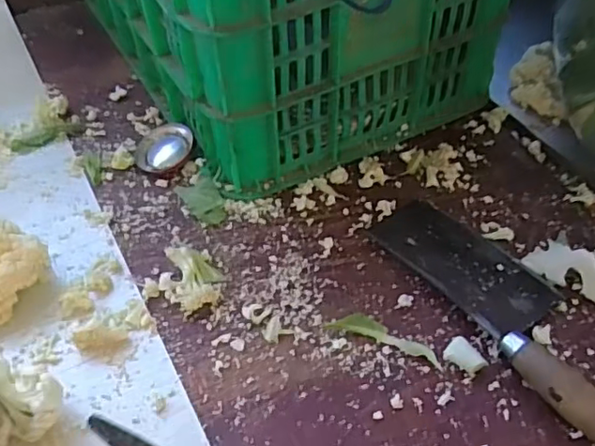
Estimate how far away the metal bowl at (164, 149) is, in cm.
64.2
